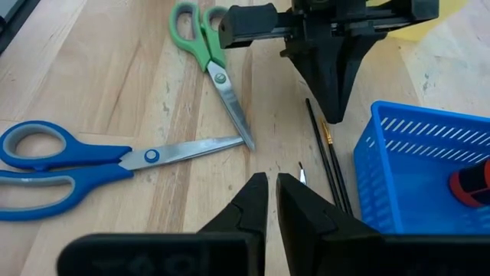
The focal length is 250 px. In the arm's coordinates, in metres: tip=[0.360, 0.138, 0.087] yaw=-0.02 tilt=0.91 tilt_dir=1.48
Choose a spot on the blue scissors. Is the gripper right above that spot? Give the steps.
Blue scissors: pixel (69, 156)
Where the gripper would land: (250, 225)
Error right in the picture ~ -0.132 m
Error up in the picture ~ 0.040 m
Picture right, in the arm's axes = (cos(yaw), sin(yaw)) = (cos(-0.02), sin(-0.02)) = (1.000, -0.020)
Picture up, in the arm's axes = (-sin(yaw), cos(yaw)) = (0.020, 1.000)
Move = error right * picture right + error up * picture up = -0.132 * (1.000, -0.020) + 0.040 * (0.020, 1.000) = (-0.131, 0.043) m
New position = tip + move = (0.360, 0.138) + (-0.131, 0.043) = (0.229, 0.181) m
Distance to move = sqrt((-0.131)**2 + 0.043**2) = 0.138 m
Lined up (within 0.02 m)? 0.138 >= 0.02, so no
